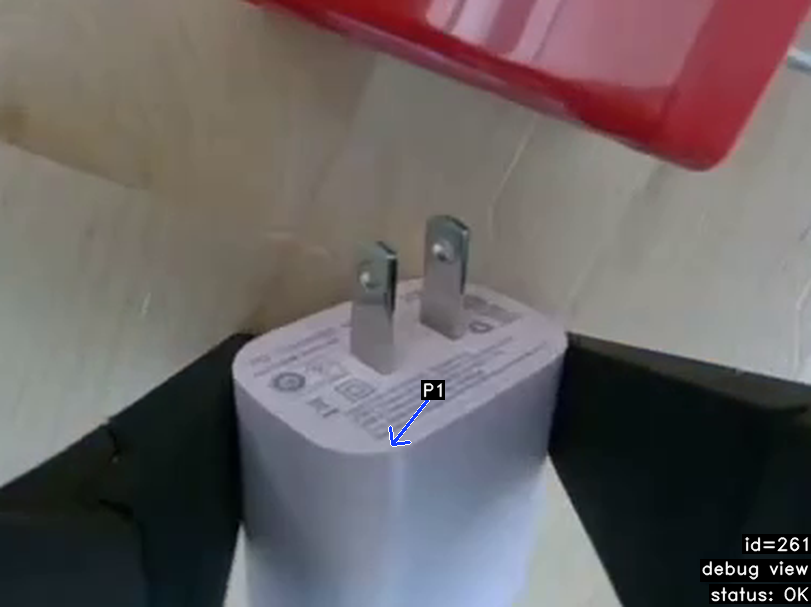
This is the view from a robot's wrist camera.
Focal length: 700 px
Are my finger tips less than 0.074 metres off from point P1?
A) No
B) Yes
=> B
